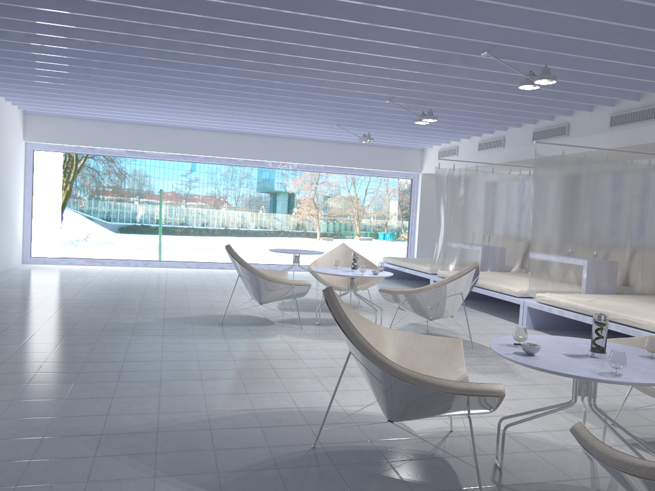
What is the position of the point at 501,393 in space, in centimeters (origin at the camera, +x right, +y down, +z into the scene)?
(67, 57, 217)

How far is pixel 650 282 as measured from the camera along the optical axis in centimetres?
645

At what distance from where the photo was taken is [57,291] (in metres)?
6.78

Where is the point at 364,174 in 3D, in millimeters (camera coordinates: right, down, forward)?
(717, -1366, 10868)

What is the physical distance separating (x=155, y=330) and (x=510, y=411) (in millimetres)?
3056

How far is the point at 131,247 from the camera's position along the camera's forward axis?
11386 millimetres

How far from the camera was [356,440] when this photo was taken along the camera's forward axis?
2.76m

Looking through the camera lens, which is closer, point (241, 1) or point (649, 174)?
point (241, 1)

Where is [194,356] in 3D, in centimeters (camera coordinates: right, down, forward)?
(-97, 81, 415)

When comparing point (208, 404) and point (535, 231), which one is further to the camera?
point (535, 231)

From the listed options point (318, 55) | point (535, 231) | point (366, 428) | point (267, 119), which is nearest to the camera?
point (366, 428)

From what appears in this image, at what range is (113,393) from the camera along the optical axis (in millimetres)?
3243

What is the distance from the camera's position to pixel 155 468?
2349 mm

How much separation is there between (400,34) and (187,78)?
8.60ft

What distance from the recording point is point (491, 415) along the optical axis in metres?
3.22

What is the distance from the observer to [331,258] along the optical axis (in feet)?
22.7

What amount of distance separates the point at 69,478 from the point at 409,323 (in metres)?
4.19

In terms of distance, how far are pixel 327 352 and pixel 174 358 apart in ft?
3.85

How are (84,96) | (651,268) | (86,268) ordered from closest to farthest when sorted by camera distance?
(651,268) < (84,96) < (86,268)

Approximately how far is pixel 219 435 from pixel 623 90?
5385mm

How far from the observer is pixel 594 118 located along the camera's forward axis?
6.55 metres

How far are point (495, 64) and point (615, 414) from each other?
313 cm

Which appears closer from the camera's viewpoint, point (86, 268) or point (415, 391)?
point (415, 391)
